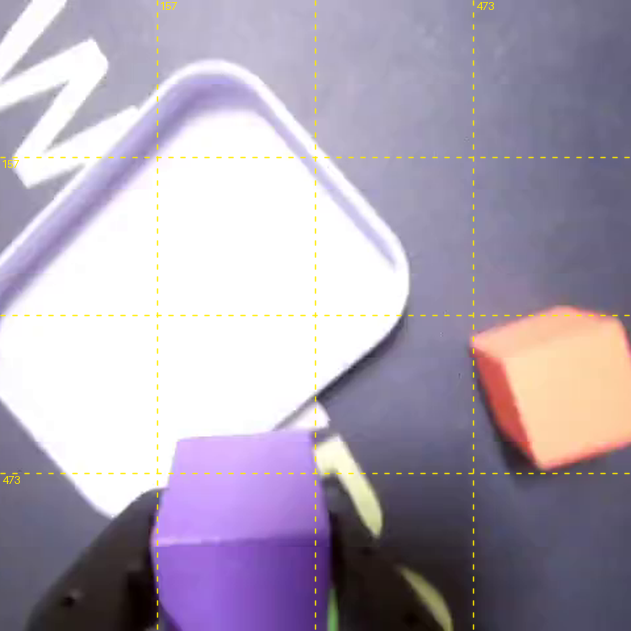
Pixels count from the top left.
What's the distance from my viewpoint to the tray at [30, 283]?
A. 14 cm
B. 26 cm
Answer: A
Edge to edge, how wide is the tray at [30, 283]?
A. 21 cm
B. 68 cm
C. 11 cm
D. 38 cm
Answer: C
